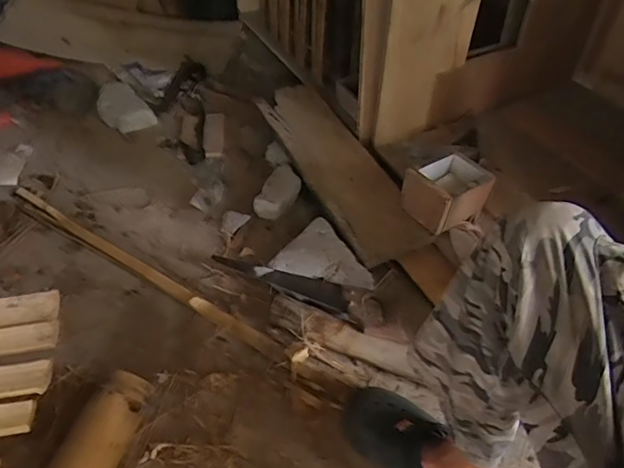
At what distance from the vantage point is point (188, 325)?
1.01 metres

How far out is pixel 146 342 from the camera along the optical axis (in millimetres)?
986

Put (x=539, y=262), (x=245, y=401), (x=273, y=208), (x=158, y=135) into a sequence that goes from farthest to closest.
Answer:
(x=158, y=135)
(x=273, y=208)
(x=245, y=401)
(x=539, y=262)

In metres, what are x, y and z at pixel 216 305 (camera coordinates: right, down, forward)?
(-0.203, 0.151, 1.027)

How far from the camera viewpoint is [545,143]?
131.8cm

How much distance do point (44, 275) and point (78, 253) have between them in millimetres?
87

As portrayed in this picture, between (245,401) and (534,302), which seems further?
(245,401)

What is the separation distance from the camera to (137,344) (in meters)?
0.99

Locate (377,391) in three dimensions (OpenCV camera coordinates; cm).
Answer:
(11.3, 27.2, 83.6)

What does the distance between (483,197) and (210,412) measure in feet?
2.32

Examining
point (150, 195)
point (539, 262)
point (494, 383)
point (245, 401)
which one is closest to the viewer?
point (539, 262)

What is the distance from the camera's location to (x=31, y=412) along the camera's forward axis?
527mm

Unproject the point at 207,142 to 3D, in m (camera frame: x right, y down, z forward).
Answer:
(-0.308, -0.272, 1.426)

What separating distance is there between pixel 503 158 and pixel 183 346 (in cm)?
97.1

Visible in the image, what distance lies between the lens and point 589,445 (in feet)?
1.47

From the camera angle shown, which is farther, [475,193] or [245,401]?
[475,193]

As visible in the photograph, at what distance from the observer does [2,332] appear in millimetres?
586

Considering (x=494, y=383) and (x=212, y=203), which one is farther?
(x=212, y=203)

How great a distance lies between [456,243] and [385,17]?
48.5cm

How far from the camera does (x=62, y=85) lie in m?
1.62

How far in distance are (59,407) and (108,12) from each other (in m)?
1.56

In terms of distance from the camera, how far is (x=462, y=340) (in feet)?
1.94

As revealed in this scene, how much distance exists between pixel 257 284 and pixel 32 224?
612mm
